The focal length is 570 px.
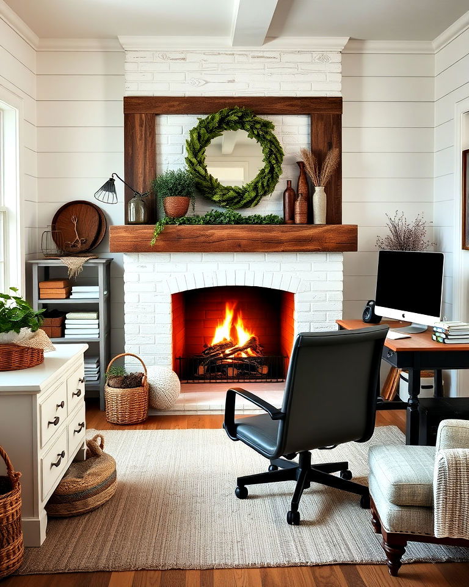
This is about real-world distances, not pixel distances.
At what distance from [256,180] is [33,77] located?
1972mm

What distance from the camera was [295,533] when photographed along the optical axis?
254 centimetres

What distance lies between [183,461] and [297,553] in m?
1.18

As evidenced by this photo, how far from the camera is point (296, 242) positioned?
14.4 feet

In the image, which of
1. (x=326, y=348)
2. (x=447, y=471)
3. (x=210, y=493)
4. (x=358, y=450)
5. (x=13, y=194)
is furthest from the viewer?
(x=13, y=194)

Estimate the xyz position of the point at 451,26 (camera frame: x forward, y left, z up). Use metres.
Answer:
(4.26, -1.63, 2.00)

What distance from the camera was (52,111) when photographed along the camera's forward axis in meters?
4.66

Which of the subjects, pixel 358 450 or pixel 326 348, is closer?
pixel 326 348

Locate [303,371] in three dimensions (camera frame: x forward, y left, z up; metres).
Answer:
(2.47, -0.30, -0.34)

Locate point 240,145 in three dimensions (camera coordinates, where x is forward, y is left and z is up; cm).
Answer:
(452, -5, 118)

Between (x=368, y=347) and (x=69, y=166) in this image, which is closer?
(x=368, y=347)

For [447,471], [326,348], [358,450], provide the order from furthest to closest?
[358,450]
[326,348]
[447,471]

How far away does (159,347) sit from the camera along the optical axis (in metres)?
4.51

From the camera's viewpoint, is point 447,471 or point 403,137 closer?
point 447,471

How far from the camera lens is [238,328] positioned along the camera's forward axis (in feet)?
16.9

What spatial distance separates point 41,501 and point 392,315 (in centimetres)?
243

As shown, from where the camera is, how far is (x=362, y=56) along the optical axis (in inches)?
184

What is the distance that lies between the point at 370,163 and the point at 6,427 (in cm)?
358

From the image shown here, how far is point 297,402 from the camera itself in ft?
8.20

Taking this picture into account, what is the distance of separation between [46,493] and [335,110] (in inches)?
138

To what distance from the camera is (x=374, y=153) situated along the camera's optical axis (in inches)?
186

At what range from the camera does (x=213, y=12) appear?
3943 mm

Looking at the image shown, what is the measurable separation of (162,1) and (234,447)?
298 cm
